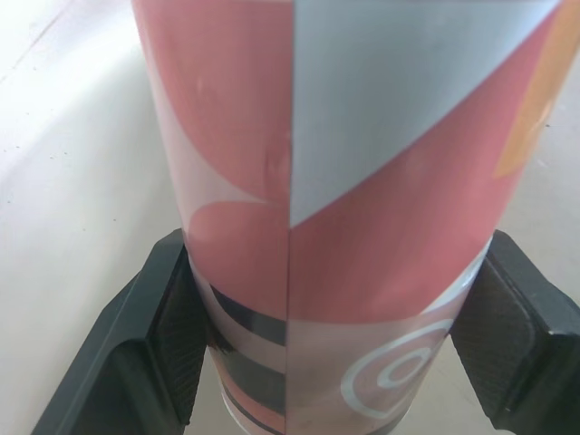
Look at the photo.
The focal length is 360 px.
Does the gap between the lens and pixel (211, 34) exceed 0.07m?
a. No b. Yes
a.
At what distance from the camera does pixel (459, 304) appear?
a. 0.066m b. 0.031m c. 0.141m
a.
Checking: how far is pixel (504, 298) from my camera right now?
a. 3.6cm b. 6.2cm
b.
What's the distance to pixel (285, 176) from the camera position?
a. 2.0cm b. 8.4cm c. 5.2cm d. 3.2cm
c.
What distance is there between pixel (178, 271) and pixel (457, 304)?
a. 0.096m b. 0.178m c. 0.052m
c.
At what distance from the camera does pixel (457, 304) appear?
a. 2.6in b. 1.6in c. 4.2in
a.
